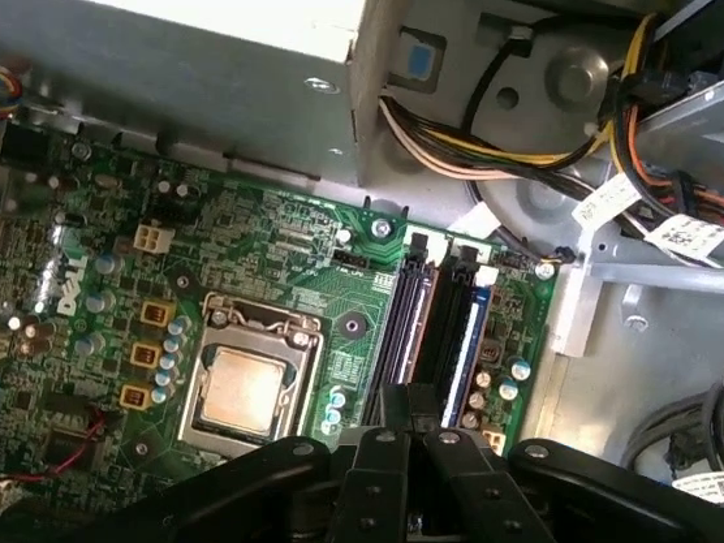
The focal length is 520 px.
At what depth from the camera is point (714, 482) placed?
0.199m

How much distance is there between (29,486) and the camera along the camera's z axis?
226 millimetres

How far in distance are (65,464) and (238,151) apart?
0.505 feet

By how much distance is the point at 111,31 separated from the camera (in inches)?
3.56

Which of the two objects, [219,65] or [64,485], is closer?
[219,65]

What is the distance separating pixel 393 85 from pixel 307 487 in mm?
176

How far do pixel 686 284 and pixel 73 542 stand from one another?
0.165 m

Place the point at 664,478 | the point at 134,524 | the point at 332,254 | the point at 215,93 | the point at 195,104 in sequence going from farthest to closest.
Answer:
the point at 664,478, the point at 332,254, the point at 195,104, the point at 215,93, the point at 134,524

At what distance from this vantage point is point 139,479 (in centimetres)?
22.5

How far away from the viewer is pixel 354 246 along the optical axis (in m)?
0.220

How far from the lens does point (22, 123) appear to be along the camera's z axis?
0.669 feet

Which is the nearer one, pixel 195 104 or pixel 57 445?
pixel 195 104

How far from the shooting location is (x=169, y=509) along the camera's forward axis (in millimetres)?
89

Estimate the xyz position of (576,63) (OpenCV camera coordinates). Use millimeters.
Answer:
(96, -93, 227)

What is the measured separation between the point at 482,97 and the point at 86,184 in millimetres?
177

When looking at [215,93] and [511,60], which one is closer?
[215,93]

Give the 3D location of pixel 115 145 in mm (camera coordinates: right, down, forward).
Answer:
(-107, -55, 221)

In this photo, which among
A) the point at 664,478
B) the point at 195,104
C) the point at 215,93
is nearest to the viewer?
the point at 215,93

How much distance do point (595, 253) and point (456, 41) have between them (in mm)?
112

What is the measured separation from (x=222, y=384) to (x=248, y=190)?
8.3 cm

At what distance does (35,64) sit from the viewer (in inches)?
5.35

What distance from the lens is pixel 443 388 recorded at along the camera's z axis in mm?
201

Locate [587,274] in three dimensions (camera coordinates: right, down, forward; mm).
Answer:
(99, 1, 225)
